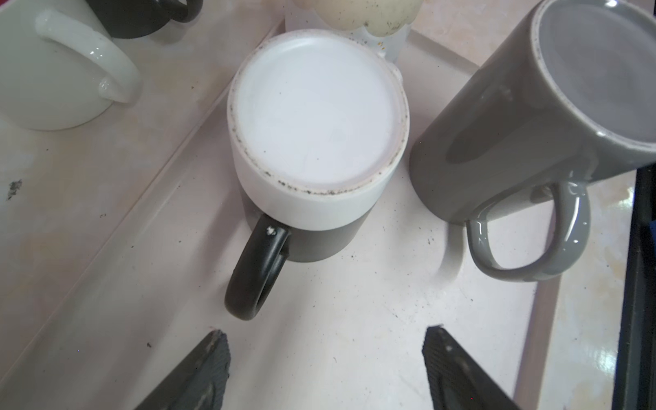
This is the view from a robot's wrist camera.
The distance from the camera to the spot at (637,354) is 0.199 meters.
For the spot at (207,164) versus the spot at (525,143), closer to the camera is the spot at (525,143).
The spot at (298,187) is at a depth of 0.094 meters.
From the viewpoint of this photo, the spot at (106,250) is 0.167 meters away.
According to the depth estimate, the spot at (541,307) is 0.196 meters from the camera.
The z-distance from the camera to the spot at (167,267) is 0.173 meters.
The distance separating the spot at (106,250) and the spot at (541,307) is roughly 0.289 meters.
